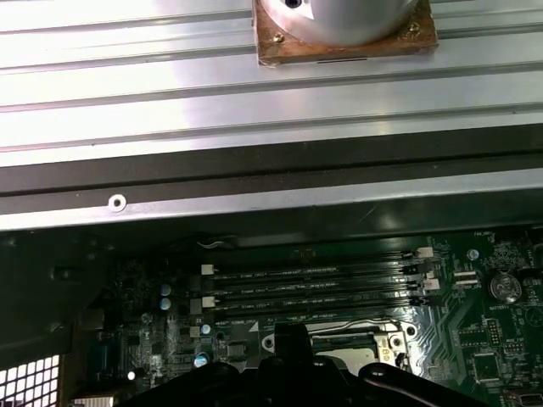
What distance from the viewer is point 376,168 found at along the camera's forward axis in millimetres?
93

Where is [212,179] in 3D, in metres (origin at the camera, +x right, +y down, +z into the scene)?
(-0.016, -0.008, 0.093)

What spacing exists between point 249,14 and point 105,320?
28.7cm

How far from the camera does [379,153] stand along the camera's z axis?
9.2 centimetres

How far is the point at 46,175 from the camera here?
93mm

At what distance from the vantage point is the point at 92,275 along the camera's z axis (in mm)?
176

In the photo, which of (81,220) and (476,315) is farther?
(476,315)

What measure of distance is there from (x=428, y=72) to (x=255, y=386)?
0.29 m

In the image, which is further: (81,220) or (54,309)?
(54,309)

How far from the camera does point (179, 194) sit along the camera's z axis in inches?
3.63

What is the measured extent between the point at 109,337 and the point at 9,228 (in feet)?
0.52

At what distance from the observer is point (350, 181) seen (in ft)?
0.30

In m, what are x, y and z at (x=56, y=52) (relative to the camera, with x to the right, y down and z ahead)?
(-0.200, -0.143, 0.307)

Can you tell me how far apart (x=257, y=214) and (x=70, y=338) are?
0.563 ft

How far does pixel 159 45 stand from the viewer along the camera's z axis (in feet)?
1.01

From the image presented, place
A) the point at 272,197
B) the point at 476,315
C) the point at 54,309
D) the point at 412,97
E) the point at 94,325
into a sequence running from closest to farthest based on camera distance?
the point at 272,197 < the point at 54,309 < the point at 94,325 < the point at 476,315 < the point at 412,97

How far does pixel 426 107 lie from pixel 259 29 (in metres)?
0.16

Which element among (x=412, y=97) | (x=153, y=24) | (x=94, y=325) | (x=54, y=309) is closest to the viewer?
(x=54, y=309)

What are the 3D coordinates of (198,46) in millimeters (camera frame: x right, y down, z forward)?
(-67, -148, 306)

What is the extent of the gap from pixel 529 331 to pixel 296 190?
0.740 ft

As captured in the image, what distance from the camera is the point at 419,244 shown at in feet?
0.77

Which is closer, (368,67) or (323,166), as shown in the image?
(323,166)

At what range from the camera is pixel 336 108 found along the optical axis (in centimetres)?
28.6
